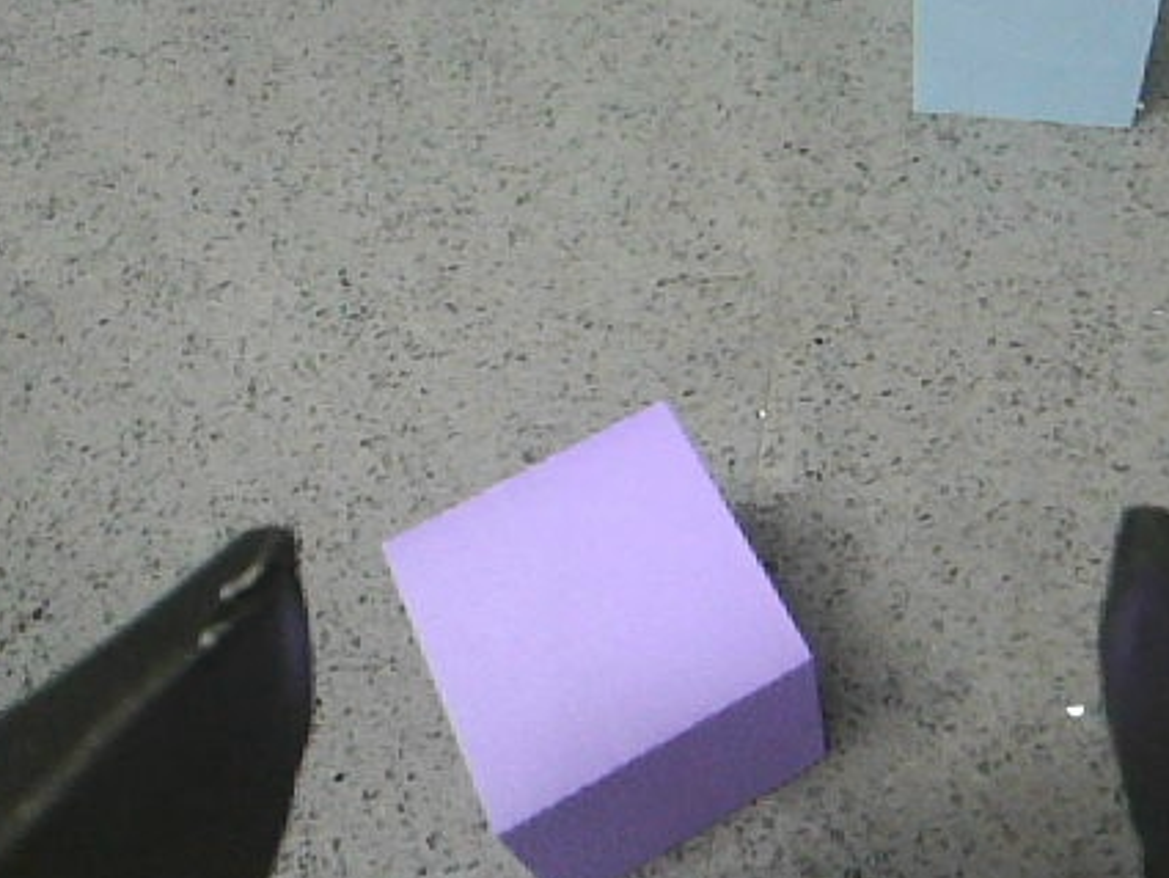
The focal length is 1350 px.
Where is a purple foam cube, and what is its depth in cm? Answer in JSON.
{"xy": [617, 653], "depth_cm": 24.1}
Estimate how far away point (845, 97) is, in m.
0.390
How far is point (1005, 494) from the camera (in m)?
0.315
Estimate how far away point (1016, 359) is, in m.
0.334
